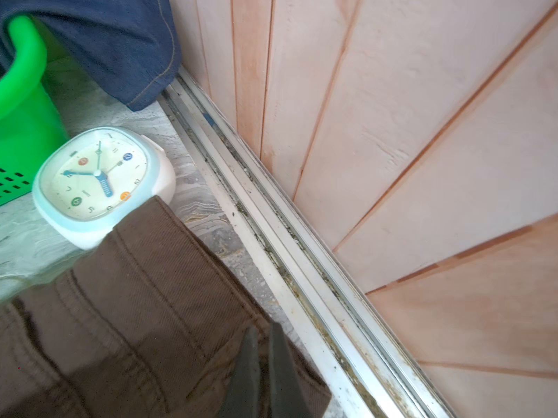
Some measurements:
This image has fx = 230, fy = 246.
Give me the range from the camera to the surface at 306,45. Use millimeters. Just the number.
156

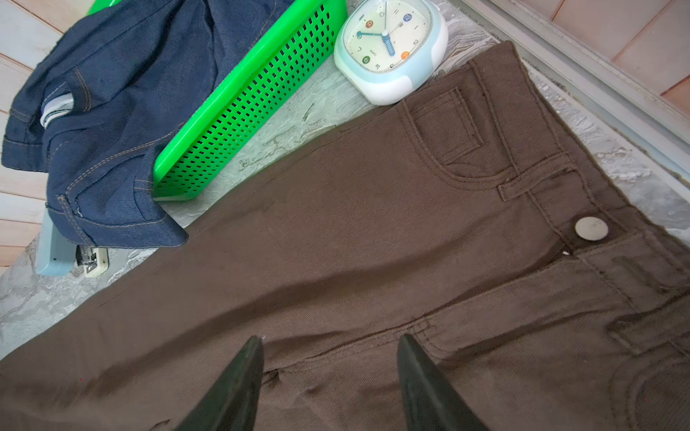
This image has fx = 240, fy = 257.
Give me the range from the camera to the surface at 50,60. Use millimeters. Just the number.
289

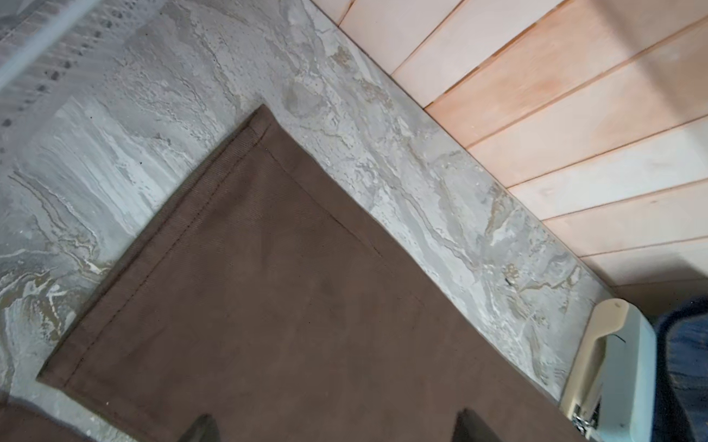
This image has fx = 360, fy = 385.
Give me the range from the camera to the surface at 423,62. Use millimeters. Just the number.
354

